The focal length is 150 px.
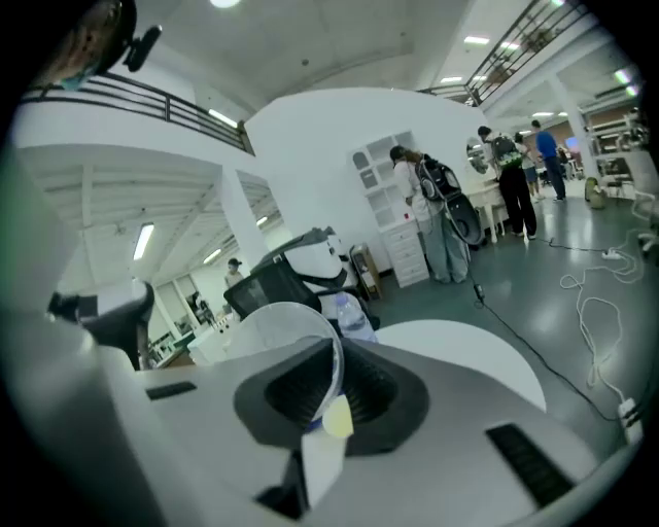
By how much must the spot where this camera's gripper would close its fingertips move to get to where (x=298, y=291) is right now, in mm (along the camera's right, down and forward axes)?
(-245, 146, 891)

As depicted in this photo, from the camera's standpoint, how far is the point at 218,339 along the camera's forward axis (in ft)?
8.446

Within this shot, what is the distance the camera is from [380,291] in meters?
1.873

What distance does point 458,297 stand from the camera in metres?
1.195

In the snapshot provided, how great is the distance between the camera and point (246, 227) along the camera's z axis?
5.205ft

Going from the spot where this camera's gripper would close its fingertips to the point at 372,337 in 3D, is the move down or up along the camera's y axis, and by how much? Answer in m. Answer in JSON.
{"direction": "down", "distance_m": 0.118}

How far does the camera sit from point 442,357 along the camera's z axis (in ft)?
0.861

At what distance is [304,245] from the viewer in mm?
1096

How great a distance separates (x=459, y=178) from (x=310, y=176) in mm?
2254

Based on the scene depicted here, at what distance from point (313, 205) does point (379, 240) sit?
1.131m

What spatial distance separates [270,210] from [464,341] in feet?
15.691

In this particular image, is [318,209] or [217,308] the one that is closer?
[318,209]

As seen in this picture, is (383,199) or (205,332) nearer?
(383,199)

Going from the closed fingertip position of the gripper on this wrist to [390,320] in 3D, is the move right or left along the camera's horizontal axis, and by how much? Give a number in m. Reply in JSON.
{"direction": "right", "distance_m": 0.529}

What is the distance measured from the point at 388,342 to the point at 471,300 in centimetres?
126.4

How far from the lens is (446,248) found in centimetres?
135.7

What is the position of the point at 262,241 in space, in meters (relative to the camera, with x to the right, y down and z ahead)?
(-0.874, -0.241, 1.714)

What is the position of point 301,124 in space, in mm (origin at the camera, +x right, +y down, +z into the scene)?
(-552, -2174, 1933)

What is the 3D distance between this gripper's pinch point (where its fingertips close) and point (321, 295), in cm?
95.8

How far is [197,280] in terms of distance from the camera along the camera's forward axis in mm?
4132

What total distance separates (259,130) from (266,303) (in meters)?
2.970

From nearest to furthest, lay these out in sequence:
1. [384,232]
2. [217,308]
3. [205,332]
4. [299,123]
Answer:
[384,232], [299,123], [205,332], [217,308]

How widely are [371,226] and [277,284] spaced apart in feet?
5.517

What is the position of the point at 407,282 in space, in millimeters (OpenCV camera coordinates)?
(875, 257, 1803)

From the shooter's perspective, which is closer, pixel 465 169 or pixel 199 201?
pixel 465 169

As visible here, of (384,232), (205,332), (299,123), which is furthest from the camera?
(205,332)

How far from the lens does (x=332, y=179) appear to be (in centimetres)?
211.4
